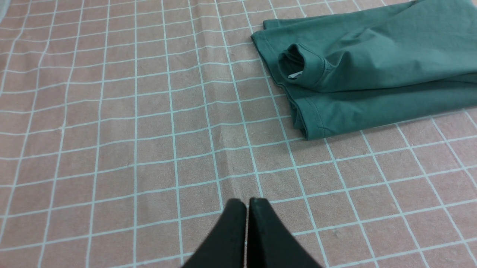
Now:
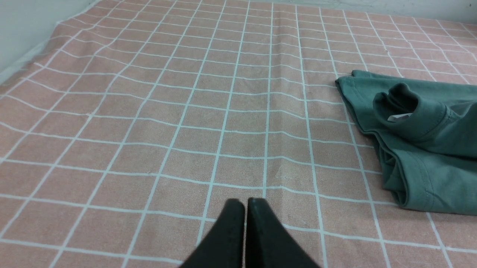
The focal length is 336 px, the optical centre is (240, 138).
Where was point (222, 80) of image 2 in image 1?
[157, 60]
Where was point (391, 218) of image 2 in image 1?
[301, 149]
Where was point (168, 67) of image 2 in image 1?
[107, 60]
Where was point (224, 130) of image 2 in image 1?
[172, 111]
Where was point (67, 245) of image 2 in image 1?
[92, 233]
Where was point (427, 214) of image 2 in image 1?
[324, 139]
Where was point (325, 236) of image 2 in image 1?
[259, 175]
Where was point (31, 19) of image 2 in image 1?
out of view
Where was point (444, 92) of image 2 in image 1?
[337, 25]
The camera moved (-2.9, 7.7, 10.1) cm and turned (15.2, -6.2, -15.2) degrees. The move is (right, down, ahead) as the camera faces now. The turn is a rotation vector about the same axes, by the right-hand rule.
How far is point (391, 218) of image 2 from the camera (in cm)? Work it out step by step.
Same point in image 1: (301, 149)
Lens distortion: small
With the camera's turn undone = (301, 149) rotated by (-15.2, 6.2, 15.2) degrees = (326, 264)
Shift in x = 326 - 391 = -65 px
Pixels from centre = 326 - 240 = 86 px
Depth = (focal length * move right - pixels from centre * move ahead) / shift = (336 * (-2.9) - 86 * 10.1) / (-65) = (-974.4 - 868.6) / (-65) = -1843 / (-65) = 28.4 cm
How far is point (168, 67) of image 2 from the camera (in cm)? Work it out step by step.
Same point in image 1: (107, 60)
Lens distortion: small
With the camera's turn undone = (107, 60) rotated by (-15.2, 6.2, 15.2) degrees = (163, 125)
Shift in y = 125 - 67 = 58 px
Pixels from centre = 125 - 138 = -13 px
Depth = (focal length * move down - pixels from centre * move ahead) / shift = (336 * 7.7 - (-13) * 10.1) / 58 = (2587.2 - (-131.3)) / 58 = 2718.5 / 58 = 46.9 cm
